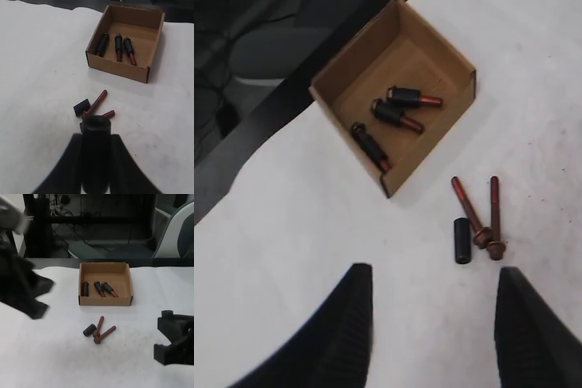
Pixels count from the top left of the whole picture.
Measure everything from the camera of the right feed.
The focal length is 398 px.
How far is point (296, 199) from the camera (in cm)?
45.0
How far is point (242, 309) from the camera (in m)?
0.401
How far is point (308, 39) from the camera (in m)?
0.609
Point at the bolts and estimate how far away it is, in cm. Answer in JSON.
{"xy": [495, 214], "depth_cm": 39.4}
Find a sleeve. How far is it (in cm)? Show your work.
Position in the image: (461, 240)
Endpoints: (461, 217), (463, 264)
Apparent size = sqrt((463 - 461)^2 + (264 - 217)^2) = 47 px
Real size: about 4.5 cm
Distance from the camera = focal length * real size / apparent size = 398 * 4.5 / 47 = 38.1 cm
